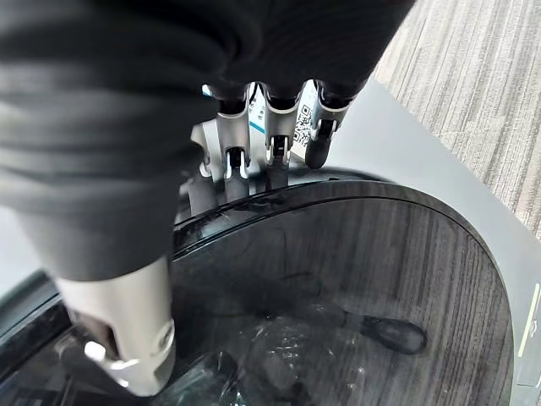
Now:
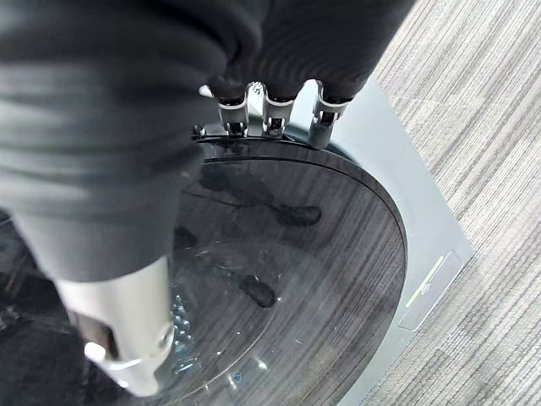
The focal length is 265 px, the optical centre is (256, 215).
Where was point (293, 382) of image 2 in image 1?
out of view
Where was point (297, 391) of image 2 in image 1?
out of view
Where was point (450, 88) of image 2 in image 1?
[464, 117]
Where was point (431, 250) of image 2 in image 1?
[521, 278]
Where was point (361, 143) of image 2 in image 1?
[413, 181]
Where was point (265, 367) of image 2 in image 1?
out of view
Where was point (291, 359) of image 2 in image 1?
out of view
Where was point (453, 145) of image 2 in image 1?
[491, 166]
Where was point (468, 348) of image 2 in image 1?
out of view
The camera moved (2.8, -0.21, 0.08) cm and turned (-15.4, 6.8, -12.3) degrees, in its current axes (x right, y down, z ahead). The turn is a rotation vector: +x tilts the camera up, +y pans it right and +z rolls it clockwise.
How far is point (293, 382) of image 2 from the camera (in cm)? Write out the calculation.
Same point in image 1: out of view, so can't triangulate
Estimated depth ≈ 34.9 cm
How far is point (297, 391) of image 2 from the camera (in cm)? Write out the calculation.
Same point in image 1: out of view, so can't triangulate
Estimated depth ≈ 36.1 cm
